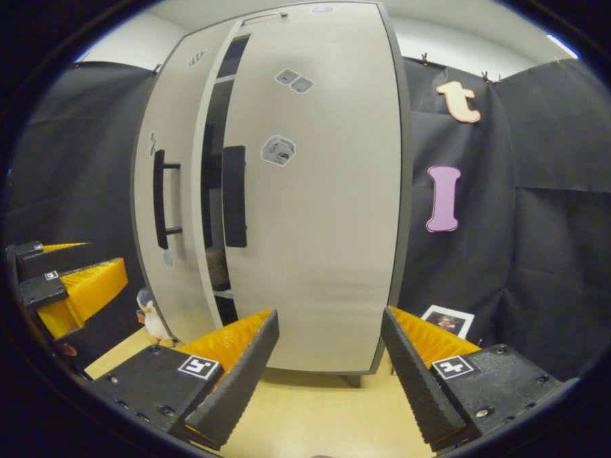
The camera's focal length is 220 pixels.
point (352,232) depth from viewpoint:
29 cm.
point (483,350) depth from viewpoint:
6 cm.
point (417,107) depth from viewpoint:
68 cm.
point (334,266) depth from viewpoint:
31 cm.
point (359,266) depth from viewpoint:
30 cm.
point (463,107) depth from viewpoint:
59 cm.
